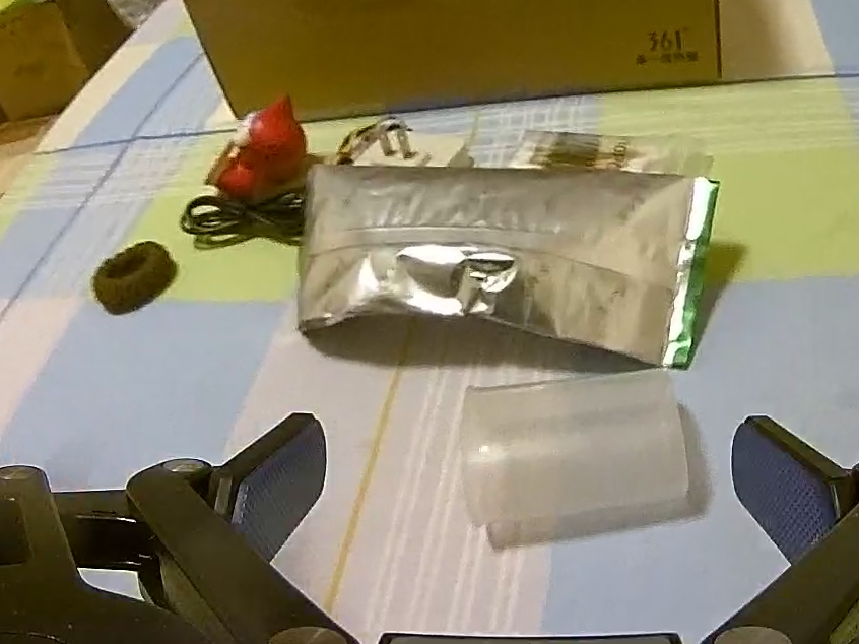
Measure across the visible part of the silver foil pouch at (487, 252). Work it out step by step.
True size ≈ 17.7 cm
Edge pixels: (304, 235), (703, 273)
Apparent size = √((703 − 304)² + (273 − 235)²) = 401 px
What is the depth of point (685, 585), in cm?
22.8
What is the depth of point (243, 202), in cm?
41.4
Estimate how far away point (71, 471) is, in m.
0.302
